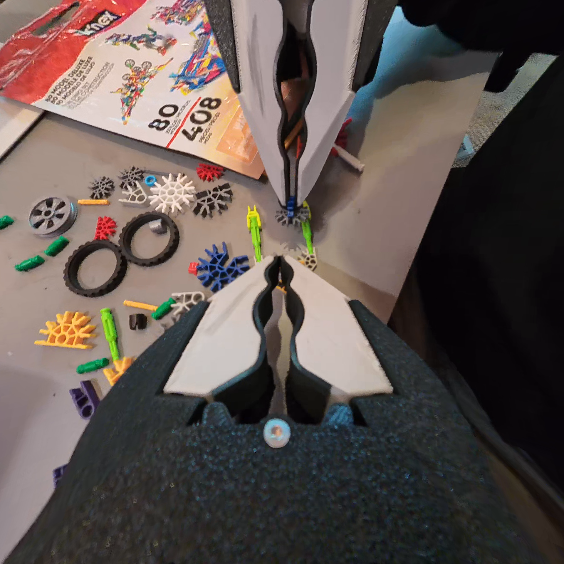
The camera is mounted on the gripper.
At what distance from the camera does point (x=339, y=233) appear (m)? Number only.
0.177

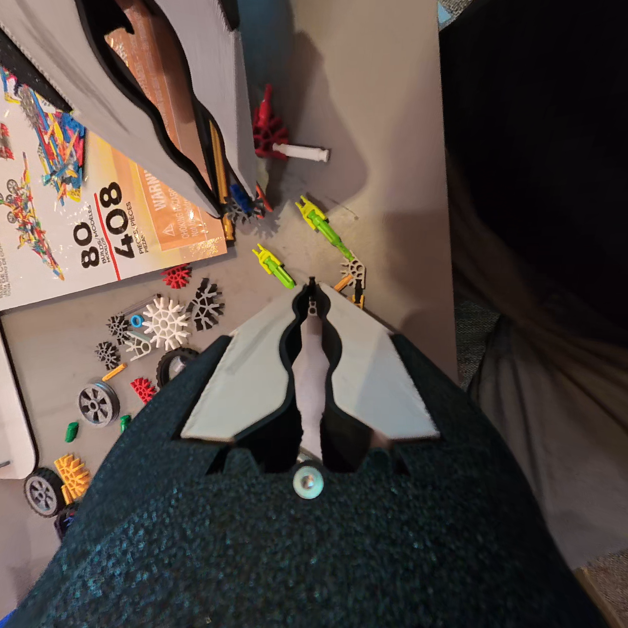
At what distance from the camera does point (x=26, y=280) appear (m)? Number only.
0.209

